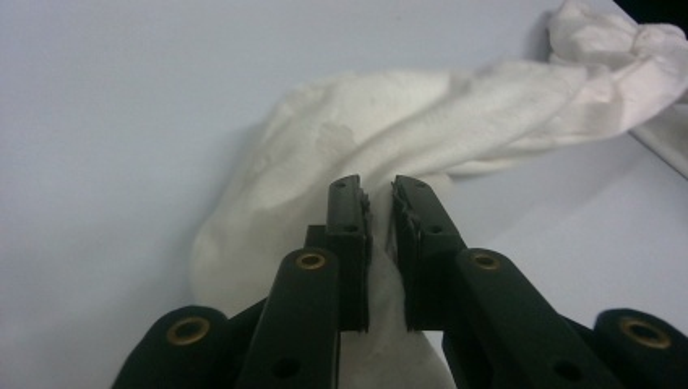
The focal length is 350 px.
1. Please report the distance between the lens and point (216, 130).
Maybe 6.9 in.
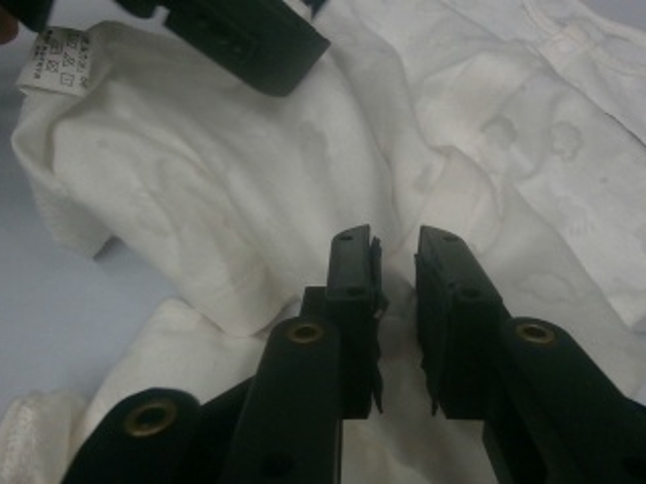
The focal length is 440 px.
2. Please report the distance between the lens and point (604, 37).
Maybe 9.2 in.
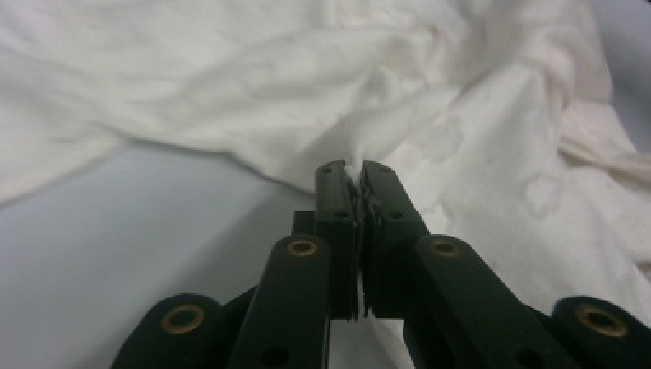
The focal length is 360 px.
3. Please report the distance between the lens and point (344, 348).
Maybe 4.7 in.
